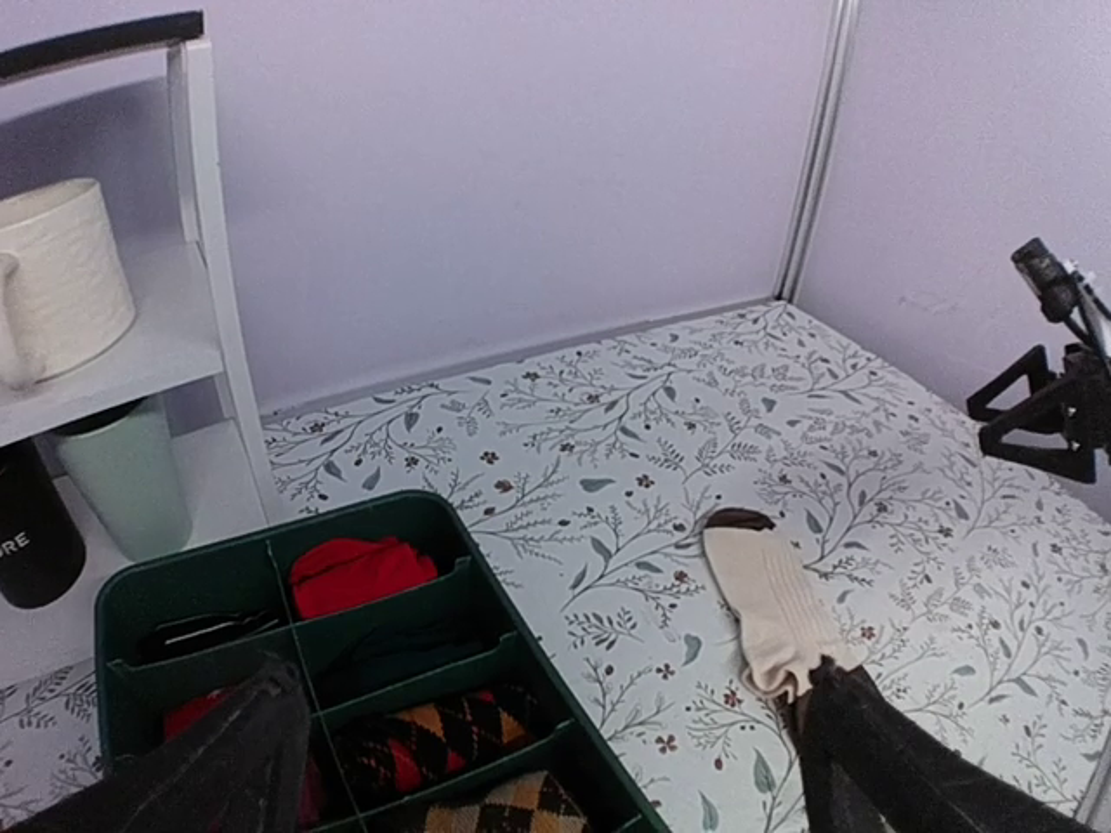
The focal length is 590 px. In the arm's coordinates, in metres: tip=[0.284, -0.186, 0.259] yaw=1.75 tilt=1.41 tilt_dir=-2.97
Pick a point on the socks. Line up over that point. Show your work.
Socks: at (773, 599)
Where the gripper would land: below the image
Gap right in the image ≈ 0.190 m
Gap up in the image ≈ 0.209 m
Image right, in the arm's axes = (cos(yaw), sin(yaw)) = (cos(1.75), sin(1.75)) = (-0.178, 0.984)
Image up, in the arm's axes = (-sin(yaw), cos(yaw)) = (-0.984, -0.178)
Move = gap right × image right + gap up × image up = 0.190 × (-0.178, 0.984) + 0.209 × (-0.984, -0.178) = (-0.239, 0.150) m
Goal = tip + move = (0.284, -0.186) + (-0.239, 0.150) = (0.045, -0.036) m
Length of the move = √((-0.239)² + 0.150²) = 0.282 m
Lined up before the move (within 0.02 m)? 0.282 ≥ 0.02, so no
